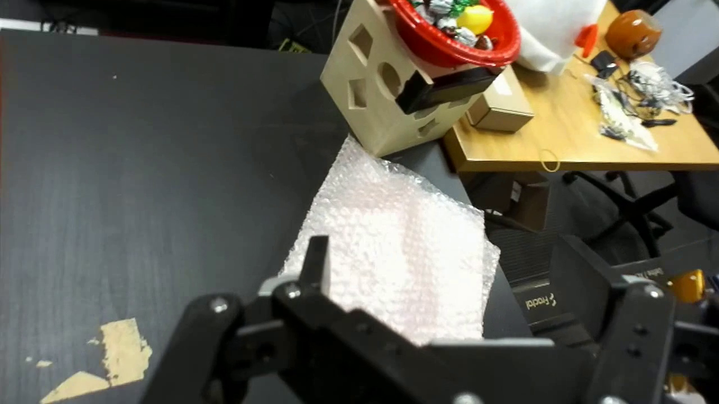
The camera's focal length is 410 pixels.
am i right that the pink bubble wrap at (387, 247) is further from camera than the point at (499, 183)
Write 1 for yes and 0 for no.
0
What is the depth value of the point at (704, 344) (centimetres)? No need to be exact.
11 cm
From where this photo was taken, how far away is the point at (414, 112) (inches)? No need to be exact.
18 in
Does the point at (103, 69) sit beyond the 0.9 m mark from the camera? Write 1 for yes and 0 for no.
0
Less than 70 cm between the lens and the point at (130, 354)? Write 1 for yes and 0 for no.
1
